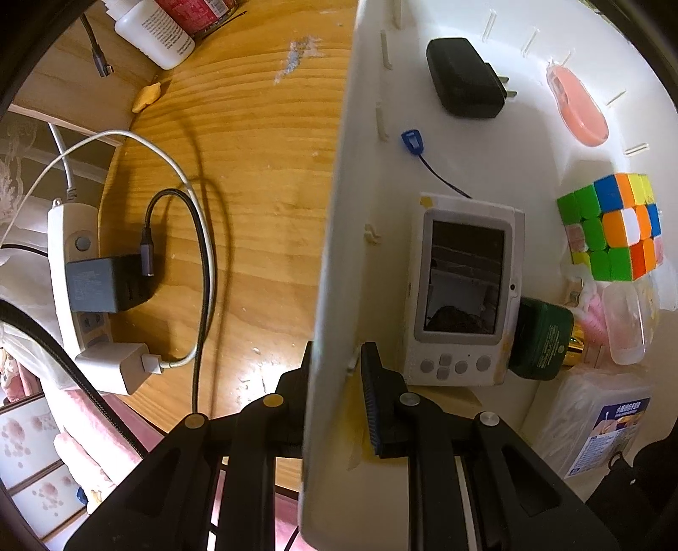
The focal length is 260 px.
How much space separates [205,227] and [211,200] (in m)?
0.045

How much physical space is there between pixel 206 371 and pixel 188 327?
0.072 m

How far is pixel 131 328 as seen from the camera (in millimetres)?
369

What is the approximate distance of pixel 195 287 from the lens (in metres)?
0.338

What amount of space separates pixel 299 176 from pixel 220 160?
0.430 ft

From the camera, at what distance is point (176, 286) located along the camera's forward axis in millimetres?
344

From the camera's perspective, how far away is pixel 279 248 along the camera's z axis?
31.6 centimetres

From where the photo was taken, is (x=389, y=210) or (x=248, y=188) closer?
(x=389, y=210)

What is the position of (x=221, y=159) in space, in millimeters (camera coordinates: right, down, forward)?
(-169, -180, 320)

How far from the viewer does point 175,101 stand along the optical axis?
32.8cm

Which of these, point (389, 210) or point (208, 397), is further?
point (208, 397)

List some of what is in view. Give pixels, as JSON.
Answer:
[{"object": "white plastic bin", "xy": [335, 237]}]

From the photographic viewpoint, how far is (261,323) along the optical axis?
326 mm

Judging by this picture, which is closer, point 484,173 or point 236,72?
point 484,173

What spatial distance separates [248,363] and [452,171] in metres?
0.360

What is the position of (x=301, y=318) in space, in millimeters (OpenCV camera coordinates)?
(-46, 42, 318)

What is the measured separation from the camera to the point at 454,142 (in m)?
0.260

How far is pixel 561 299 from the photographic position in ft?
0.807
